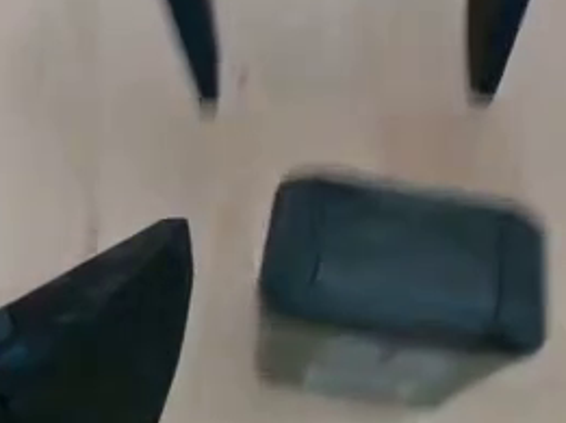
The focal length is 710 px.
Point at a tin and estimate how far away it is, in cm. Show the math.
Pixel: (402, 283)
Endpoints: (260, 272), (543, 314)
Span in pixels = sqrt((543 - 260)^2 + (314 - 272)^2) = 286 px
True span ≈ 5.6 cm
Distance = focal length * true span / span in pixels = 710 * 5.6 / 286 = 13.9 cm
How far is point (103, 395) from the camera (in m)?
0.076
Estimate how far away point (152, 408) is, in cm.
9.1
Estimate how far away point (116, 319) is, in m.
0.079
